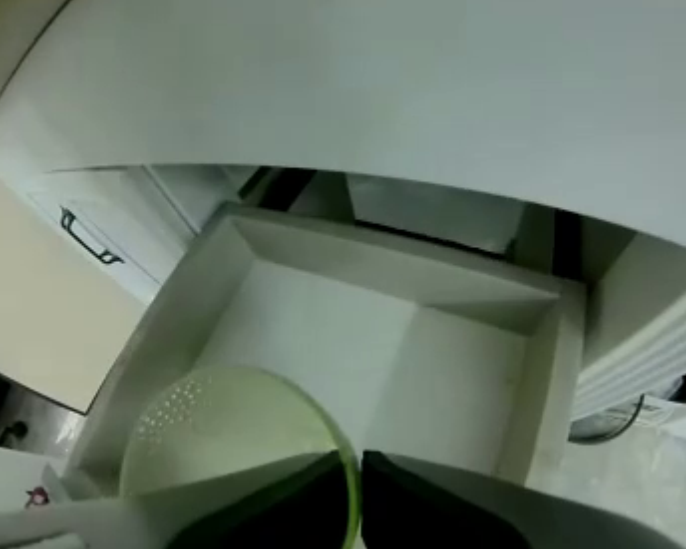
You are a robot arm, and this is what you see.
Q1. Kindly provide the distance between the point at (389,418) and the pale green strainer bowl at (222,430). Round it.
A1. Approximately 0.10 m.

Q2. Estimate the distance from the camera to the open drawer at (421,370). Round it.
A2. Looks like 0.19 m.

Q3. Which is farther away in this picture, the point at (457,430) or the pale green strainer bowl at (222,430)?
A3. I'd go with the point at (457,430).

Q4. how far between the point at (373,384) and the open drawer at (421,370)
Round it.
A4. Around 0.03 m, point to point.

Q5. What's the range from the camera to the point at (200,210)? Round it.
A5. Estimated at 0.25 m.

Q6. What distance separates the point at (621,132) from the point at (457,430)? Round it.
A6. About 0.17 m apart.

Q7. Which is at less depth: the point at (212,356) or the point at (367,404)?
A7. It looks like the point at (367,404) is nearer.

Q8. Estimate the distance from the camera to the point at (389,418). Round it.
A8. Approximately 0.18 m.

